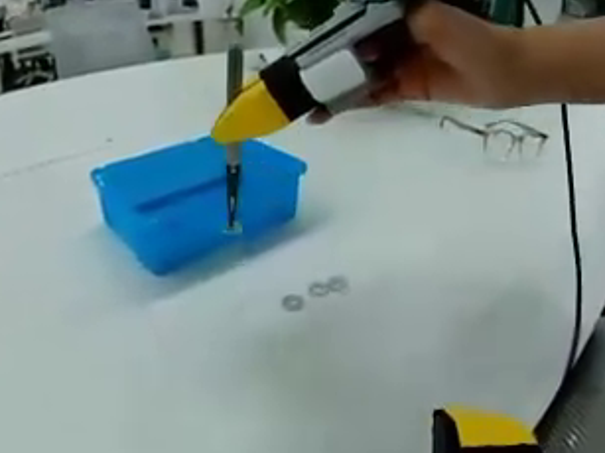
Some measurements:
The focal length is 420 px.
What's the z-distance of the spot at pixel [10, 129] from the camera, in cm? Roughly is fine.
59cm
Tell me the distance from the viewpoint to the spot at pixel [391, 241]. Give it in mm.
377mm
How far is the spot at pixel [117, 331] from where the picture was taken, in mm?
258mm
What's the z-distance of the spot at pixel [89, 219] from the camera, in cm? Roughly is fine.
37cm
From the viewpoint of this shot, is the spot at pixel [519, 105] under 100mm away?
no
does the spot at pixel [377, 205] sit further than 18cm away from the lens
yes
